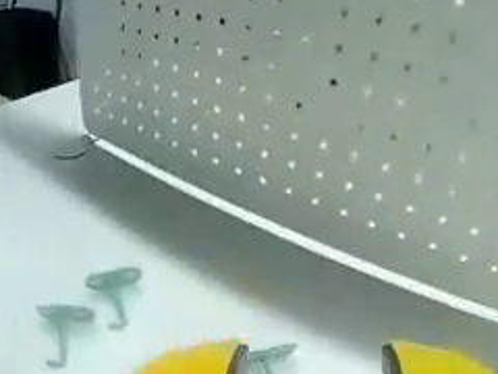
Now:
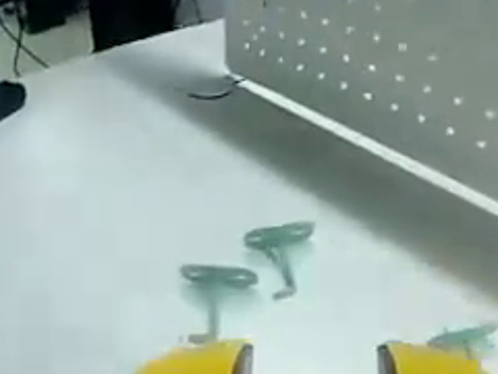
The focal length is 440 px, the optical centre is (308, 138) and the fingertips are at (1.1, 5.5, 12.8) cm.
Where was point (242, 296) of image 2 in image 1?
[86, 329]
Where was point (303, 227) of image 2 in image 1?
[133, 271]
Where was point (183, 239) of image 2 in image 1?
[42, 284]
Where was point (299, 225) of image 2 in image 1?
[130, 270]
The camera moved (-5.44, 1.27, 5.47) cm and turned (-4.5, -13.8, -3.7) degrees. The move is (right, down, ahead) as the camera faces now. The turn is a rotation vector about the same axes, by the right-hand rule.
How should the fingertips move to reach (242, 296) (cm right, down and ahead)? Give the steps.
Same point in image 1: (86, 329)
Lens distortion: too large to triangulate
Depth: about 23.9 cm
Right of the camera: about -3.8 cm
Down from the camera: about 9.1 cm
Offset = (right, down, depth) - fingertips = (-3.8, 9.1, 23.9) - (1.1, 5.5, 12.8) = (-4.9, 3.6, 11.1) cm
Would closing now pinch that exact spot? no
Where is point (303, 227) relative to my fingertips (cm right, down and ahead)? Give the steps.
Same point in image 1: (133, 271)
Lens distortion: too large to triangulate
Depth: about 27.3 cm
Right of the camera = (x - centre x) * depth / focal length = (303 - 308) * 27.3 / 440 = -0.3 cm
Down from the camera = (y - centre y) * depth / focal length = (227 - 138) * 27.3 / 440 = 5.5 cm
Offset = (right, down, depth) - fingertips = (-0.3, 5.5, 27.3) - (1.1, 5.5, 12.8) = (-1.4, 0.0, 14.5) cm
Would closing now pinch that exact spot? no
